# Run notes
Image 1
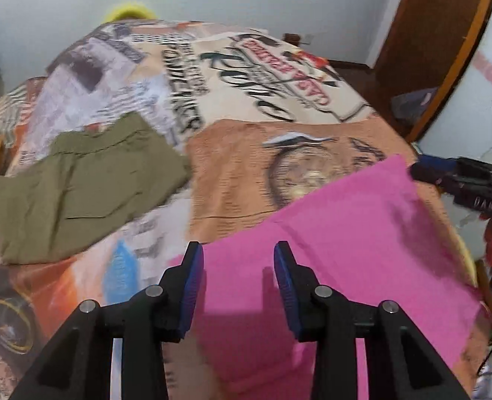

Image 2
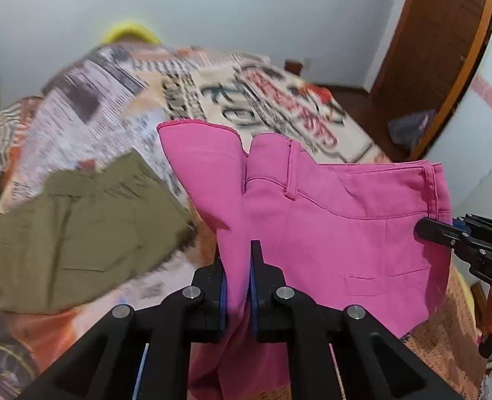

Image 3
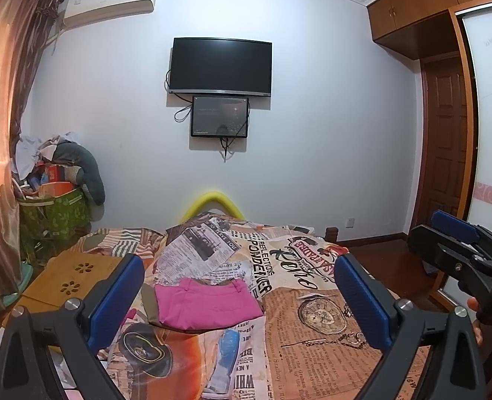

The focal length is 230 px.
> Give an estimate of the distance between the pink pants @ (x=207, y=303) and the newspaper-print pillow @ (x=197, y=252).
I get 295 mm.
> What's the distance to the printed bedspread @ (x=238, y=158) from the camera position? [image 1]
Maybe 246 mm.
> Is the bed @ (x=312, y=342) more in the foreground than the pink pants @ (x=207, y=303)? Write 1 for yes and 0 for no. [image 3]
1
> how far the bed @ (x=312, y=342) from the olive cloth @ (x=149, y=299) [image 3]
It's about 419 mm.
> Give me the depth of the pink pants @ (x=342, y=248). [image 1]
About 186 mm from the camera.
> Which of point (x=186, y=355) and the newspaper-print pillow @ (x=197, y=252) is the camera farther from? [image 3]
My answer is the newspaper-print pillow @ (x=197, y=252).
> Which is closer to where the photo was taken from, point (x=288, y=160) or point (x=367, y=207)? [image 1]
I'd say point (x=367, y=207).
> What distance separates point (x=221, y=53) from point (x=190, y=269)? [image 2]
They're about 517 mm apart.
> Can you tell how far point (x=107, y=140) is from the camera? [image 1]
304 mm or so.
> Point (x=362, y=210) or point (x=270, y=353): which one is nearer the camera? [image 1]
That's point (x=270, y=353).
